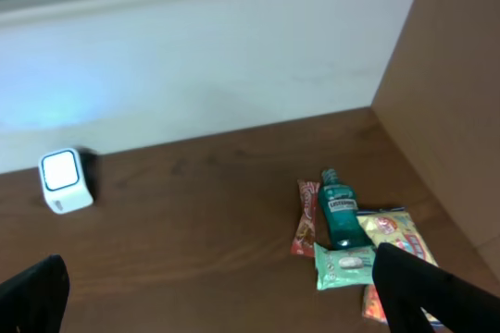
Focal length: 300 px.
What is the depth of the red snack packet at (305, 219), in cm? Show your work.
Real size: about 16.3 cm
Edge pixels: (302, 255), (309, 181)
Size in the image = sqrt((309 - 302)^2 + (255 - 181)^2) = 74 px
Distance from the camera = focal length * real size / size in the image = 300 * 16.3 / 74 = 66.1 cm
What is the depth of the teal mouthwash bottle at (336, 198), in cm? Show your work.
Real size: about 17.6 cm
Edge pixels: (327, 169), (352, 247)
Size in the image = sqrt((352 - 327)^2 + (247 - 169)^2) = 82 px
Distance from the camera = focal length * real size / size in the image = 300 * 17.6 / 82 = 64.4 cm
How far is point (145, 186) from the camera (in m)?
0.723
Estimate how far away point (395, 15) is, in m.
0.612
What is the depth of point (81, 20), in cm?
51.1
